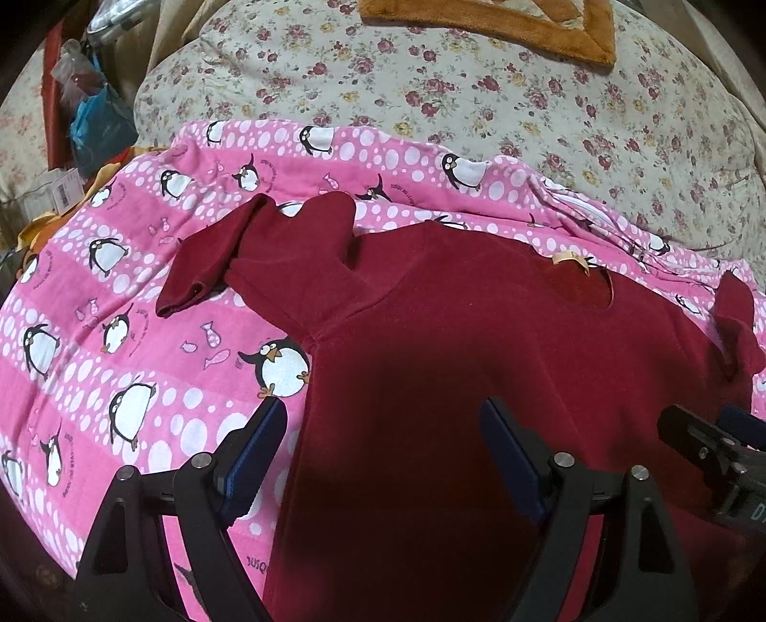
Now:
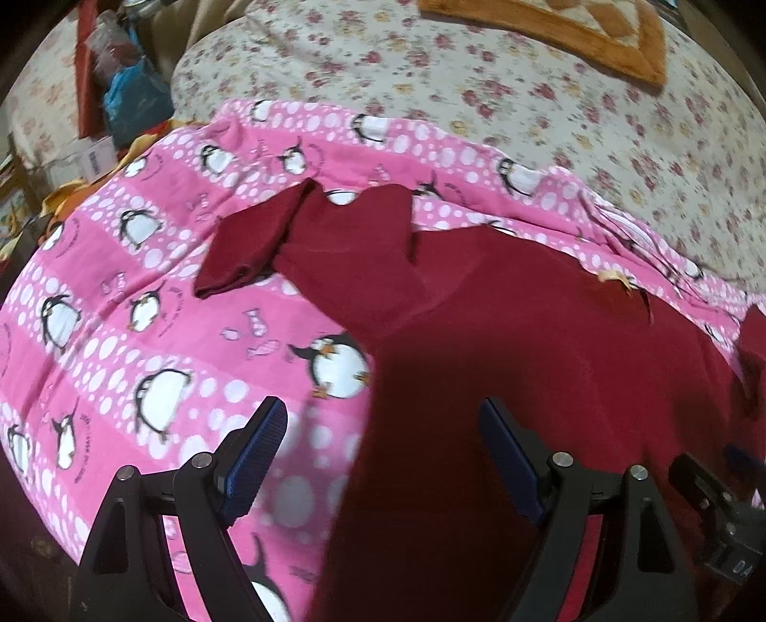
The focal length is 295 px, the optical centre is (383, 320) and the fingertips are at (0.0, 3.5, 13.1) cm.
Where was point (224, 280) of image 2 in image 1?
[182, 298]
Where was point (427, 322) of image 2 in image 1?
[366, 320]
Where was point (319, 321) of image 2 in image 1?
[266, 328]
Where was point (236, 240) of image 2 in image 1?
[193, 260]
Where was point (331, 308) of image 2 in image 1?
[275, 315]
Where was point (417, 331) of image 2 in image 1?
[355, 329]
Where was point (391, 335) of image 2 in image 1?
[327, 335]
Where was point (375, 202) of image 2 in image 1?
[319, 211]
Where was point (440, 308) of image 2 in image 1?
[378, 305]
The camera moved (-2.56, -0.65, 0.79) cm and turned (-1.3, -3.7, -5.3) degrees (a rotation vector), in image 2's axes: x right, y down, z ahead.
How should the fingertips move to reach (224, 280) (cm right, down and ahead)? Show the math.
Match in image 1: (182, 298)
Lens distortion: too large to triangulate
Depth ≈ 19.6 cm
Right of the camera ≈ -11.8 cm
Down from the camera ≈ -3.0 cm
From the fingertips = (right, down, depth) − fingertips = (-11.8, -3.0, 19.6) − (0.0, 3.5, 13.1) = (-11.8, -6.5, 6.5) cm
Between the fingers? no
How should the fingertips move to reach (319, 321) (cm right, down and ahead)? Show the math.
Match in image 1: (266, 328)
Lens distortion: too large to triangulate
Depth ≈ 18.9 cm
Right of the camera = (x − centre x) × depth / focal length = (319 − 383) × 18.9 / 295 = -4.1 cm
Down from the camera = (y − centre y) × depth / focal length = (321 − 320) × 18.9 / 295 = 0.1 cm
From the fingertips = (right, down, depth) − fingertips = (-4.1, 0.1, 18.9) − (0.0, 3.5, 13.1) = (-4.1, -3.4, 5.8) cm
Between the fingers? no
